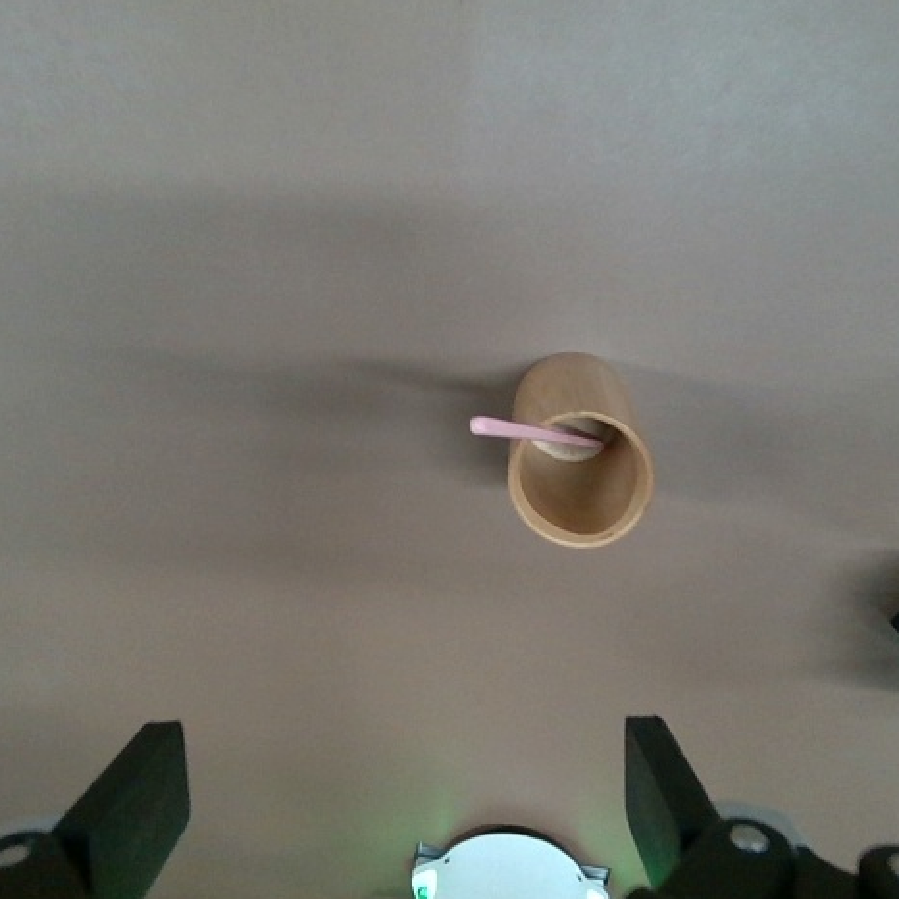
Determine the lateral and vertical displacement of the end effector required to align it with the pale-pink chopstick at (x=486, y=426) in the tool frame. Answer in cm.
right: 2.7cm; up: 4.9cm

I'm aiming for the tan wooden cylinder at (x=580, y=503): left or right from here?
right

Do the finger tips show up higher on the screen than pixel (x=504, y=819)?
yes

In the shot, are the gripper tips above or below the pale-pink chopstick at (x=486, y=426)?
below

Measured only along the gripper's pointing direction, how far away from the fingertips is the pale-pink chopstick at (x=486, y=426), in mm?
238mm

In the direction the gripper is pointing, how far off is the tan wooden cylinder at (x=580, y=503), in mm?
298mm

